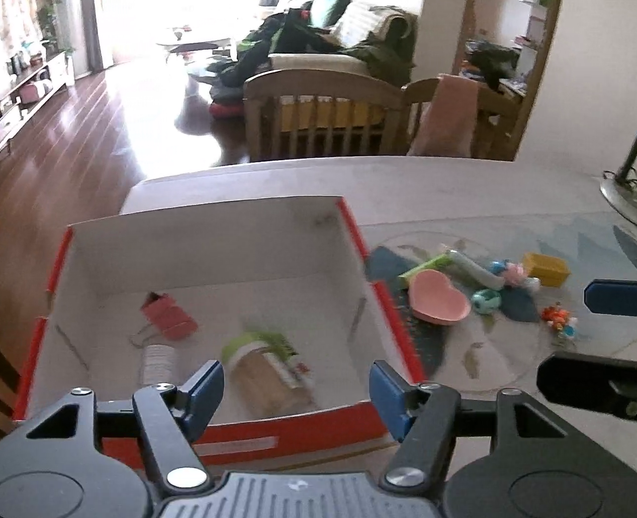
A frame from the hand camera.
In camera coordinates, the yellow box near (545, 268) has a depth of 455 mm.
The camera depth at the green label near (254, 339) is 322 mm.
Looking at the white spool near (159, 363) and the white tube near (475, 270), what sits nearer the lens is the white spool.
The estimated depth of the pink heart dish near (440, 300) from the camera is 415 mm.
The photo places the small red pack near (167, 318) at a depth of 342 mm.
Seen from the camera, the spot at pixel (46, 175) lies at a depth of 1953 mm.
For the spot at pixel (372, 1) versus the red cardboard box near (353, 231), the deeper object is the spot at pixel (372, 1).
